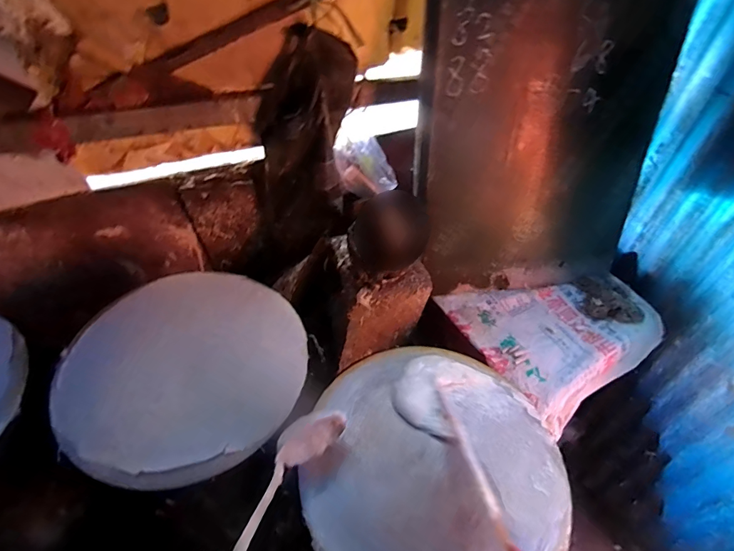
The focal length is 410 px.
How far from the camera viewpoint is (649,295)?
3.383ft

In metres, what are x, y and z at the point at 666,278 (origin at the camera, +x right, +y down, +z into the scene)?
(0.713, 0.008, 0.983)

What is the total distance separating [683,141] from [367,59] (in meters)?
0.68

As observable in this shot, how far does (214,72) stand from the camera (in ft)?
2.41

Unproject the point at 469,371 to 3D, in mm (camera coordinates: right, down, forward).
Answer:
(171, 161, 689)

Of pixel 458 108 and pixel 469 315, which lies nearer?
pixel 458 108

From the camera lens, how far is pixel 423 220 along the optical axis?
0.84m

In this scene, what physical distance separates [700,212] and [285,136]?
881 millimetres

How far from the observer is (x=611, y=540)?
4.222 feet

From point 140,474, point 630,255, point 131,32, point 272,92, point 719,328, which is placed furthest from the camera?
point 630,255

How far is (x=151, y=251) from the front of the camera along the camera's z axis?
3.201 ft

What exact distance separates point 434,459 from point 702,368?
2.523 feet

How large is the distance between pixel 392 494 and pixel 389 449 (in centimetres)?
5.8

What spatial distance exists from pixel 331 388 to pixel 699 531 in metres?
1.12

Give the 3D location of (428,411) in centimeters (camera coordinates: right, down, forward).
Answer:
(9.1, 20.3, 61.7)

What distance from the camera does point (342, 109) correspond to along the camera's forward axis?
85.1 cm

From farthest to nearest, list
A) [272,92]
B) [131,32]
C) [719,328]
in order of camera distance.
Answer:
[719,328] → [272,92] → [131,32]

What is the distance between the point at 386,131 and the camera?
0.98 m

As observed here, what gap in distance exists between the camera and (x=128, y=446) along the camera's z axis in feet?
1.83

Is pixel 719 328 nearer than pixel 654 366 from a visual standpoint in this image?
Yes

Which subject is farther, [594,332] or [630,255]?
[630,255]

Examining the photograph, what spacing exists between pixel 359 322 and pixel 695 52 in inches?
33.70

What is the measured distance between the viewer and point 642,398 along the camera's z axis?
3.615 ft
